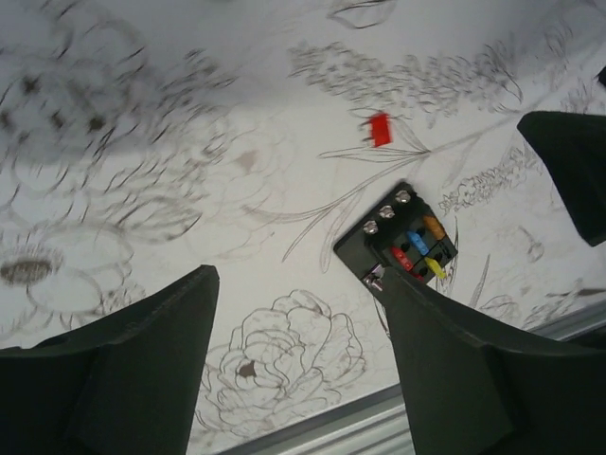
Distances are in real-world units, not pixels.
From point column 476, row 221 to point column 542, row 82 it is 4.4 inches.
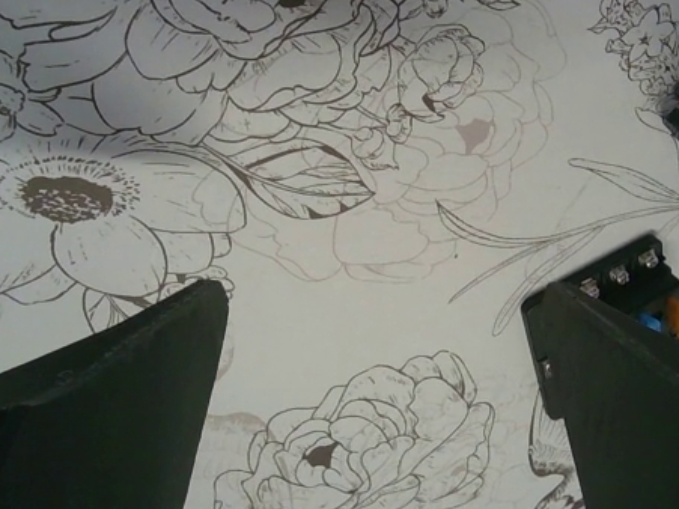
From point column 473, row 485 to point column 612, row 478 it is 9.0 inches.
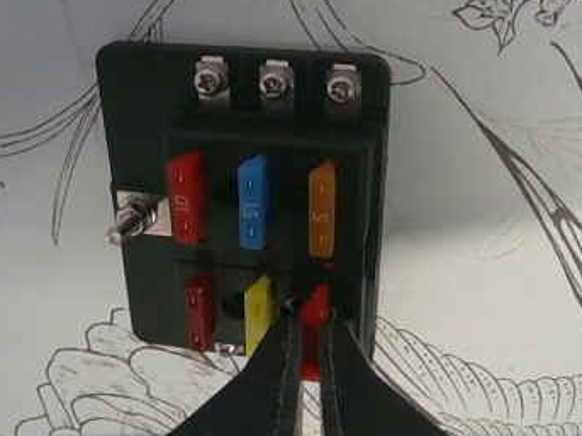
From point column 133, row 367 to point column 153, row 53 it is 4.0 inches.
